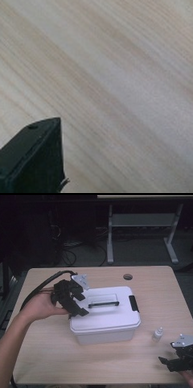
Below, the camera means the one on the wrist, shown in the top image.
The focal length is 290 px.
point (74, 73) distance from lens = 14.5 centimetres
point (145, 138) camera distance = 12.8 centimetres
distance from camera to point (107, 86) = 14.0 centimetres
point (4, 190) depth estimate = 6.3 centimetres
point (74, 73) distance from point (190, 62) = 5.7 centimetres
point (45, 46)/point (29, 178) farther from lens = Point (45, 46)
